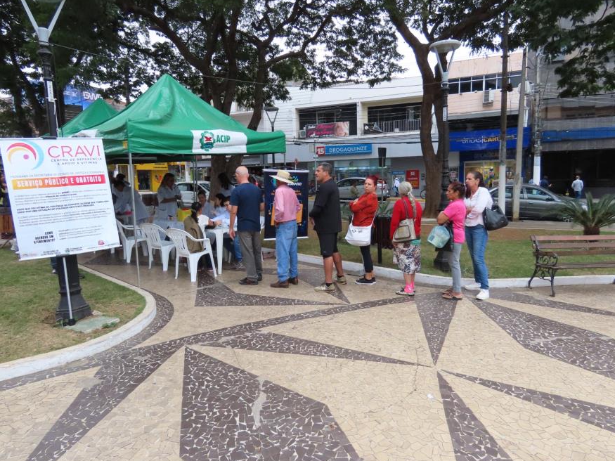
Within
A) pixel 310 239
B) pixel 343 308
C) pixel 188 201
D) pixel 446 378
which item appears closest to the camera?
pixel 446 378

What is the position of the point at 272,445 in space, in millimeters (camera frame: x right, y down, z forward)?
(-233, 1424, 2654)

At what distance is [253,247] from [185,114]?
8.84 ft

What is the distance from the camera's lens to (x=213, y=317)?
5025mm

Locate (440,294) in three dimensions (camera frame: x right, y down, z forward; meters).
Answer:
(1.96, 0.95, 5.95)

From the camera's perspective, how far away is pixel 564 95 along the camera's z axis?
39.0ft

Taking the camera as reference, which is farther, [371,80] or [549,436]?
[371,80]

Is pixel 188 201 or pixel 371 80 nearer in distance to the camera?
pixel 371 80

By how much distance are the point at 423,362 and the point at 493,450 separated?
121cm

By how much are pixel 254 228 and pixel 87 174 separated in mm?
2465

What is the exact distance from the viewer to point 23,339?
165 inches

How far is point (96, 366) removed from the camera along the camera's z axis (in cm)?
380

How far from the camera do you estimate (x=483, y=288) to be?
5722mm

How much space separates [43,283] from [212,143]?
11.4 ft

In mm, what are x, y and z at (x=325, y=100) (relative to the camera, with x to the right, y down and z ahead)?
(1415, -10479, 32390)

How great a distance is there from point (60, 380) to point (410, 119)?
30644 millimetres

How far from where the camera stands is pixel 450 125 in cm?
2783

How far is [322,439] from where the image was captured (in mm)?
2712

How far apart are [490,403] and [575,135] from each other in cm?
2645

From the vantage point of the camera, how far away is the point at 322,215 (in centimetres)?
600

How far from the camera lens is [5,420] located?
296 cm

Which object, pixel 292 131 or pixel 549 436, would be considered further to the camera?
pixel 292 131

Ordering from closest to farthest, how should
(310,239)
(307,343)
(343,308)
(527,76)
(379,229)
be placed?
1. (307,343)
2. (343,308)
3. (379,229)
4. (310,239)
5. (527,76)
